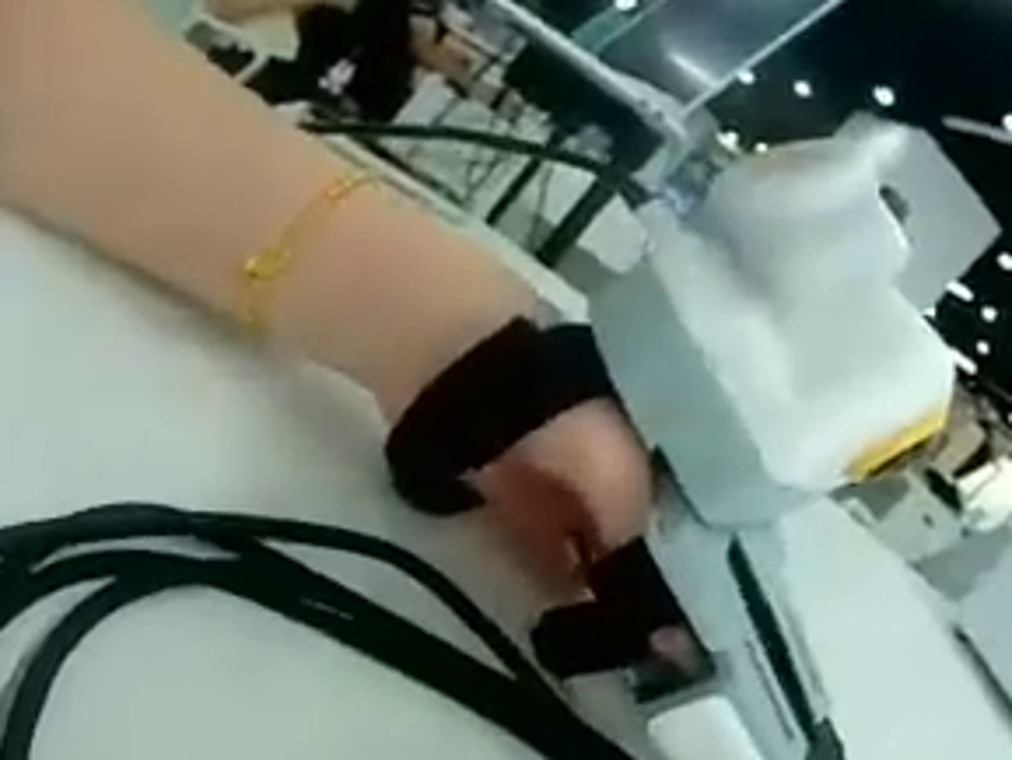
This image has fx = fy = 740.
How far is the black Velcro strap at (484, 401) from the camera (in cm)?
16.8
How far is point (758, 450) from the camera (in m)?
0.145
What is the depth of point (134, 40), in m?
0.163
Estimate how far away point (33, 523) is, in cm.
10.6
